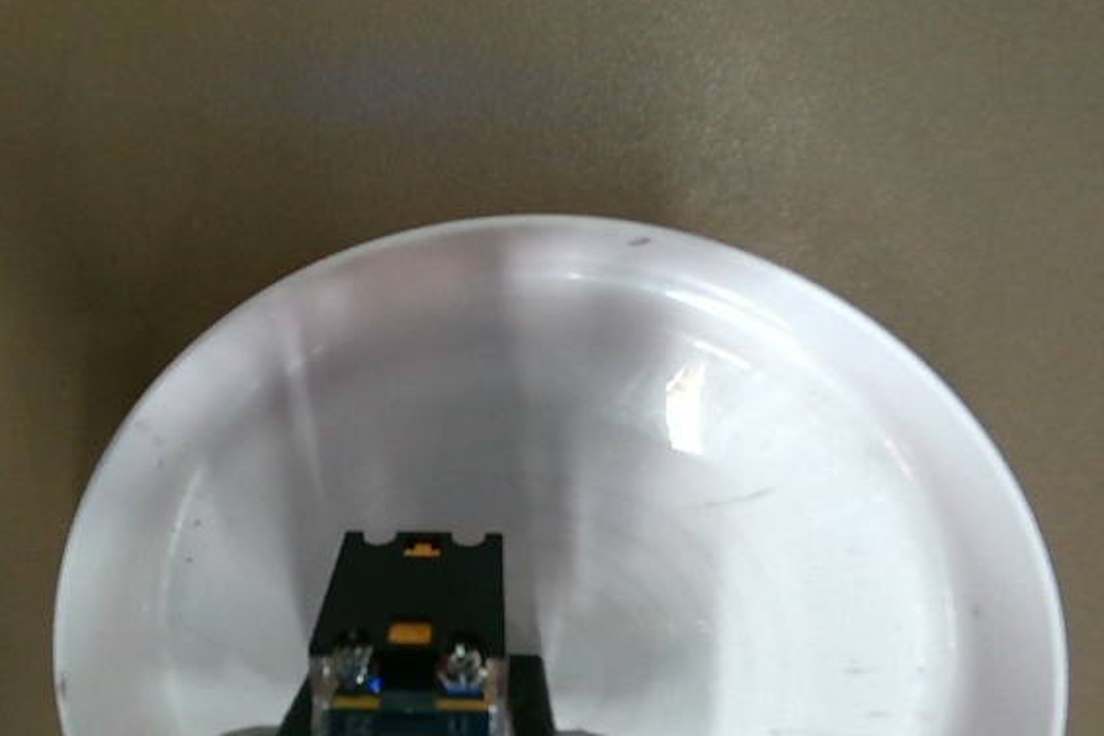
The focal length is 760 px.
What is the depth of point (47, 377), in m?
0.151
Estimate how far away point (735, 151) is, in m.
0.131
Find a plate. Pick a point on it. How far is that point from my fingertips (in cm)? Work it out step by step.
Where the fingertips would meet: pixel (433, 702), depth ≈ 16.4 cm
Plate: pixel (780, 574), depth ≈ 14.7 cm
Forward = object depth - fingertip depth = 14.7 - 16.4 = -1.7 cm
Right of the fingertips ≈ 6.9 cm
Down from the fingertips ≈ -3.1 cm
Straight-line distance = √(forward² + right² + down²) = √((-1.7)² + 6.9² + (-3.1)²) = 7.8 cm
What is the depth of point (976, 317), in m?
0.135
